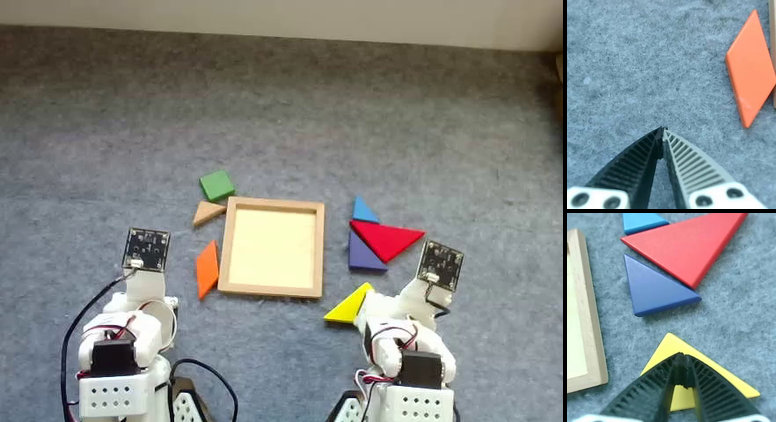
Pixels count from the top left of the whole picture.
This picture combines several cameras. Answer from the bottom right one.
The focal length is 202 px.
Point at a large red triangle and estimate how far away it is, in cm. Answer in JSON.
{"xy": [690, 243], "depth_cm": 13.6}
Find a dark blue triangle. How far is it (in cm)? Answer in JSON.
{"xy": [654, 288], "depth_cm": 13.7}
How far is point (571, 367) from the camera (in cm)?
14.0
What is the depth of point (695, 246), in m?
0.14
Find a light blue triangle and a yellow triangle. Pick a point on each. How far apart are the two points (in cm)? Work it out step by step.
Light blue triangle: pixel (641, 220), depth ≈ 14.7 cm
Yellow triangle: pixel (670, 345), depth ≈ 13.1 cm
Gap in the image plane ≈ 9.1 cm
Depth gap = 14.7 - 13.1 = 1.6 cm
Total distance = √(gap in the image plane² + depth gap²) = √(9.1² + 1.6²) = 9.2 cm
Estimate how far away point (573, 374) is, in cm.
14.0
